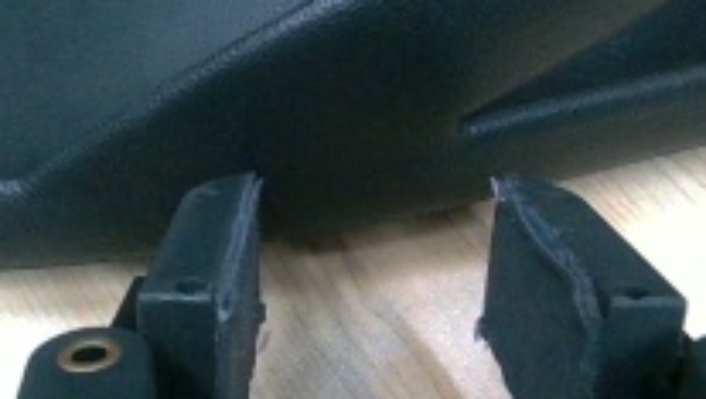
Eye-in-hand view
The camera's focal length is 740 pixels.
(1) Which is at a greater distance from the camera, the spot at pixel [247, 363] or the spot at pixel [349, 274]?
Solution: spot at pixel [349, 274]
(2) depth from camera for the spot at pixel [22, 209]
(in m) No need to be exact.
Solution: 0.09
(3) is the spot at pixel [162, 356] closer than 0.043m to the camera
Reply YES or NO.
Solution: NO
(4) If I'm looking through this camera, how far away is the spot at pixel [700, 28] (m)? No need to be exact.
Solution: 0.11
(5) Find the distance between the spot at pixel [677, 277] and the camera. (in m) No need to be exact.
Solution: 0.14
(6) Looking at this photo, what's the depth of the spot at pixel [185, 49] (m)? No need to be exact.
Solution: 0.15
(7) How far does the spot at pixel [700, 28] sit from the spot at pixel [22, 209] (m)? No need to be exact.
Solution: 0.10
